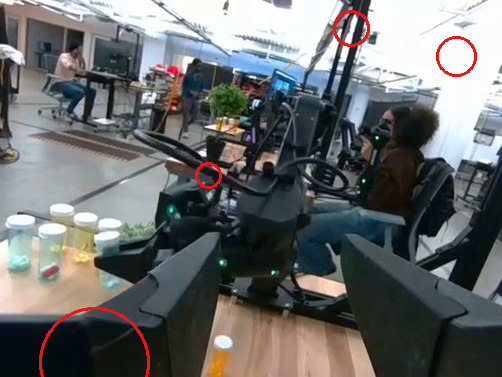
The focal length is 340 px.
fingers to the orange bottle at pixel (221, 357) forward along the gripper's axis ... 265 mm.
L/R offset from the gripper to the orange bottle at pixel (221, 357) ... Left by 60 mm.
